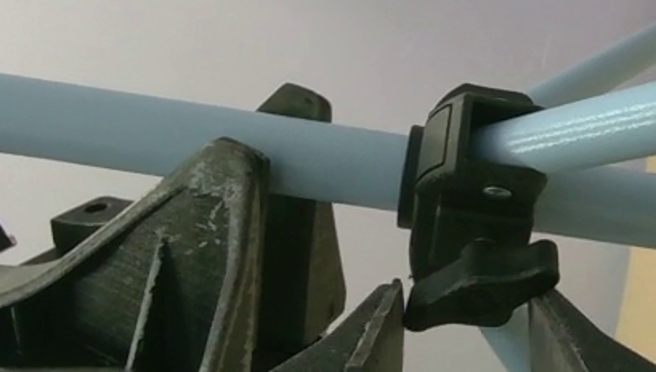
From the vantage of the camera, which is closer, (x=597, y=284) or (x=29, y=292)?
(x=29, y=292)

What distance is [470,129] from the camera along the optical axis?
138 millimetres

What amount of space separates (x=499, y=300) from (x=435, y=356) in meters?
0.67

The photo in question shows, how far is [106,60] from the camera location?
0.77 meters

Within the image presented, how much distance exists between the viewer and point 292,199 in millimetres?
188

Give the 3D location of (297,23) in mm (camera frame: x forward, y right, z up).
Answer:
(735, -30, 169)

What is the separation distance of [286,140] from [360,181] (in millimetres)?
20

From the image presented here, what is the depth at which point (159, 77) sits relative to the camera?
30.15 inches

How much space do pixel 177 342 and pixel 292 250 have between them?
0.120 ft

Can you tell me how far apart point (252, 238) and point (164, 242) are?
0.03m

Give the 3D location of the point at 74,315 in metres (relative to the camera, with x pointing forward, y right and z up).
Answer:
(0.213, -0.068, -0.035)

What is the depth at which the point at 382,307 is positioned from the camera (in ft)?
0.41

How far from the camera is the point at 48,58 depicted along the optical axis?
2.556 ft

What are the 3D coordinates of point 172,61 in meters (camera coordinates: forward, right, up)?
(0.761, -0.156, 0.130)

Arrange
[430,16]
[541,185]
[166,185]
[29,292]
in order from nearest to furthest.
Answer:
1. [541,185]
2. [166,185]
3. [29,292]
4. [430,16]

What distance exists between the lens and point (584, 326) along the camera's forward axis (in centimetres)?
10.7

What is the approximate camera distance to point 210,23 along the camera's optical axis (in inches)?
29.47

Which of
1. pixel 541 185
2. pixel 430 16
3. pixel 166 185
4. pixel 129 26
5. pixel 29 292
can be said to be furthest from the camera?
pixel 129 26

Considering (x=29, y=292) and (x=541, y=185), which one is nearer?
(x=541, y=185)

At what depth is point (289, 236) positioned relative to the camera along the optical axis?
19.1 cm

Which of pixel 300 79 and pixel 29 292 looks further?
pixel 300 79

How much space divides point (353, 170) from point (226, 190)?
0.103 feet

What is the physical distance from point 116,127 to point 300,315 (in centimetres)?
7.2
